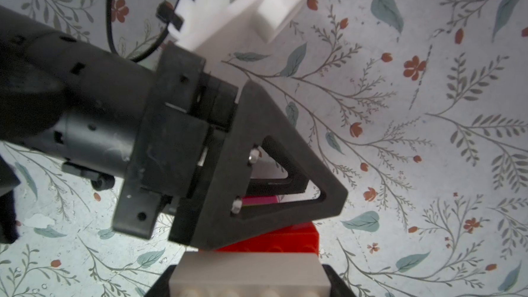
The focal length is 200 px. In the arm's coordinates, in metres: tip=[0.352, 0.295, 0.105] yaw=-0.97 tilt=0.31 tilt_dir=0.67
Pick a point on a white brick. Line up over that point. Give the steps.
White brick: pixel (248, 288)
Where the gripper would land: (250, 277)
Offset right in the image ≈ 0.000 m
Offset up in the image ≈ 0.012 m (as if seen from straight overhead; perspective puts the point's pixel below the landing spot)
Image right, in the arm's axes = (cos(yaw), sin(yaw)) = (cos(-0.97), sin(-0.97)) = (0.565, -0.825)
Image up, in the arm's axes = (-sin(yaw), cos(yaw)) = (0.825, 0.565)
Move = offset right × image right + offset up × image up = 0.000 × (0.565, -0.825) + 0.012 × (0.825, 0.565) = (0.010, 0.007) m
Goal = tip + move = (0.352, 0.295) + (0.010, 0.007) = (0.362, 0.302) m
Distance to move = √(0.010² + 0.007²) = 0.012 m
Lined up to begin with (within 0.02 m)? 0.012 < 0.02, so yes
